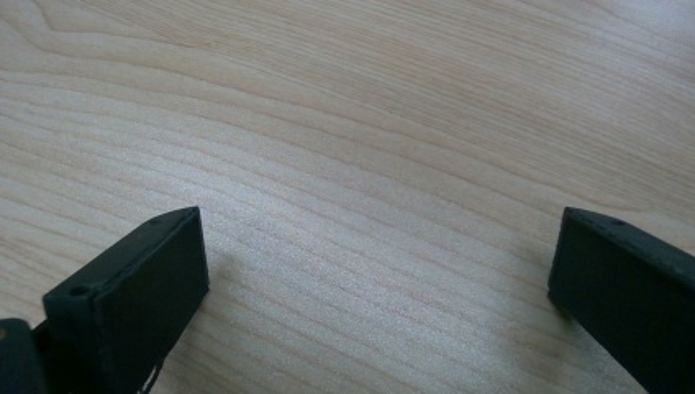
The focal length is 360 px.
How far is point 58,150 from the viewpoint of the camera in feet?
0.381

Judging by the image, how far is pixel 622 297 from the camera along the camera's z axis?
6.7 centimetres

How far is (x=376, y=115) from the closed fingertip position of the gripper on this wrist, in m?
0.036

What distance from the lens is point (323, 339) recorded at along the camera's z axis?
0.091 meters

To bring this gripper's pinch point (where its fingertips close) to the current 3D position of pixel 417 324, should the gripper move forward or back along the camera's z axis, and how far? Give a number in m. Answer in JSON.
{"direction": "back", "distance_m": 0.020}

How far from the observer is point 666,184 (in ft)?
0.361

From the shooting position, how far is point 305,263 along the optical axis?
9.9 cm

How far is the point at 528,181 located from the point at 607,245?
0.147 ft

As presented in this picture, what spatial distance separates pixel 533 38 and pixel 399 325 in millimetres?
122

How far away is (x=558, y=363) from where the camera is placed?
0.088m

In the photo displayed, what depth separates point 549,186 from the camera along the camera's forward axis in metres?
0.110

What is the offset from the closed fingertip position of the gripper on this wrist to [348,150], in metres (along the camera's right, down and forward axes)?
(-0.008, -0.022, 0.004)

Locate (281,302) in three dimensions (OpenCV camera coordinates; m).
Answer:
(-0.017, 0.028, 0.095)

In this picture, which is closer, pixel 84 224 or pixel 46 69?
pixel 84 224

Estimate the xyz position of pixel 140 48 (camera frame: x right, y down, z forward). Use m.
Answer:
(-0.080, -0.057, 0.137)

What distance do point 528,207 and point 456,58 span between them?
6.3 centimetres

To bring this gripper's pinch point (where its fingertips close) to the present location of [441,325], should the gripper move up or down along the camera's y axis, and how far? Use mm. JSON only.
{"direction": "down", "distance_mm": 27}

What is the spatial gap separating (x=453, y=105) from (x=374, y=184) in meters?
0.042

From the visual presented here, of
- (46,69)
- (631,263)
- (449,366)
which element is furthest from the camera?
(46,69)

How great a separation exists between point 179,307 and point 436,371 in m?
0.062

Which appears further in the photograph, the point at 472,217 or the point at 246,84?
the point at 246,84

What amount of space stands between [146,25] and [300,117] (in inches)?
3.17

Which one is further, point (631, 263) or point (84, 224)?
point (84, 224)

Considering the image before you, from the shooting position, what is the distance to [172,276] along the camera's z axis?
70 millimetres

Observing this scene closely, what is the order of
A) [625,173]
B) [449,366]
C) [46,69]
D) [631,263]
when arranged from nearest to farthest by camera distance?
[631,263] → [449,366] → [625,173] → [46,69]

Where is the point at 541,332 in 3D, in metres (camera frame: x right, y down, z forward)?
(0.050, 0.035, 0.091)

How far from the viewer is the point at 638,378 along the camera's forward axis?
6.4 cm
